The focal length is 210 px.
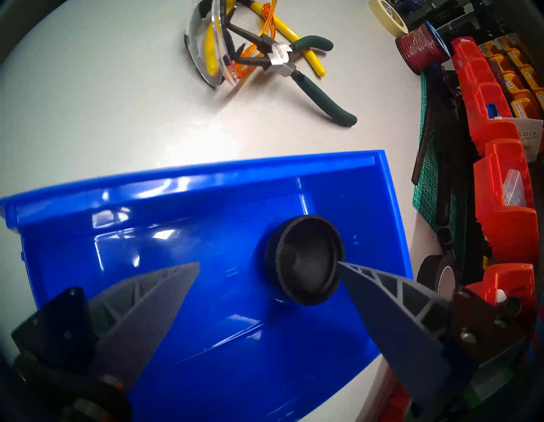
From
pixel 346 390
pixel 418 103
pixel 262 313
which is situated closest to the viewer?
pixel 262 313

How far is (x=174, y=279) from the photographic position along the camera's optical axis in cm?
8.4

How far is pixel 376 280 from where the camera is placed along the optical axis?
0.079 metres

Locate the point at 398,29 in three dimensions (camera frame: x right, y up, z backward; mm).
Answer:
(283, 390, -354)

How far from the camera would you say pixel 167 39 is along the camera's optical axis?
141 mm

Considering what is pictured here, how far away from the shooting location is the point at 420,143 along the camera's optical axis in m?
0.312

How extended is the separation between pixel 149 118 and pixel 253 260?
0.395ft

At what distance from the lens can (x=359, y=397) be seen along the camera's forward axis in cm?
17.8

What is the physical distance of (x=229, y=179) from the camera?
0.075 meters

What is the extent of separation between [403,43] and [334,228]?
0.491 m

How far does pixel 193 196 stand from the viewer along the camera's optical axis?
7.6 cm

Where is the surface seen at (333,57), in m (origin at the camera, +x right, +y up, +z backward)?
(0.082, 0.191, -0.237)

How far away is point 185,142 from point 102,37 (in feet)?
0.364

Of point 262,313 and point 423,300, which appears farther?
point 262,313

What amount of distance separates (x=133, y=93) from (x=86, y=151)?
1.97 inches

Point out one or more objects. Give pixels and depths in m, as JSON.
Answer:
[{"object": "blue bin", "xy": [188, 173], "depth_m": 0.067}]

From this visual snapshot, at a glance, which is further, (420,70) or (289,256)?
(420,70)

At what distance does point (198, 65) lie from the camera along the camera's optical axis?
5.60 inches
